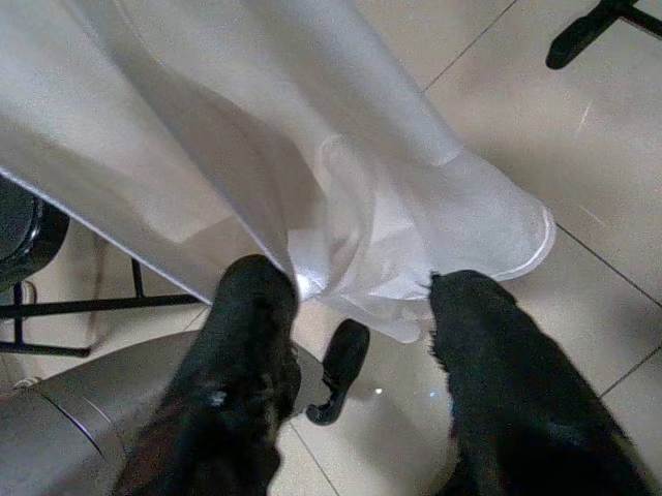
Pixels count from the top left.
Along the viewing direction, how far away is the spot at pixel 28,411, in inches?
9.9

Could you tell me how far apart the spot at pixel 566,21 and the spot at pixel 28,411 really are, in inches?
36.1

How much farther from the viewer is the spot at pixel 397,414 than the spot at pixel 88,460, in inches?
17.9

